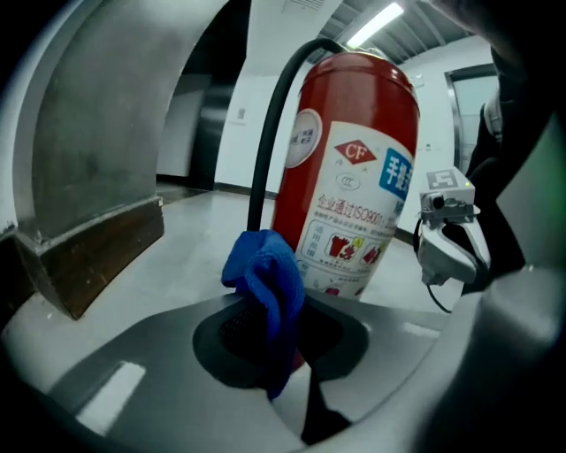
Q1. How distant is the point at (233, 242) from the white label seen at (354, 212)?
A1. 51.4 cm

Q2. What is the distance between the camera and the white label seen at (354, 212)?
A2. 7.8 cm

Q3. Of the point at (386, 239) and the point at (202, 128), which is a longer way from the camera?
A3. The point at (202, 128)

